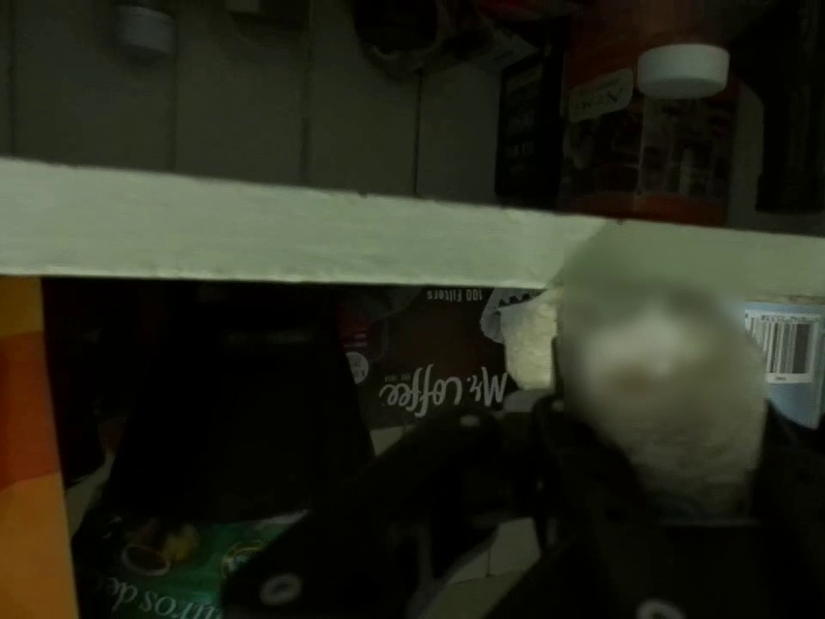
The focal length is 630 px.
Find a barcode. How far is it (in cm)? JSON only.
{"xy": [791, 352], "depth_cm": 29.0}
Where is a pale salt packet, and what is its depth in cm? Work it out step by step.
Position in the image: (676, 403)
Edges: (562, 394), (766, 399)
Span in pixels = √((766 - 562)² + (399 - 394)²) = 204 px
True span ≈ 4.0 cm
Distance = focal length × true span / span in pixels = 630 × 4.0 / 204 = 12.4 cm
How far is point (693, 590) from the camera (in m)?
0.073
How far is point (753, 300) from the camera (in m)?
0.283
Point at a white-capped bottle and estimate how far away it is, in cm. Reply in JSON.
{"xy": [684, 72], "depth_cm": 27.4}
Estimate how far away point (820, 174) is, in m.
0.306
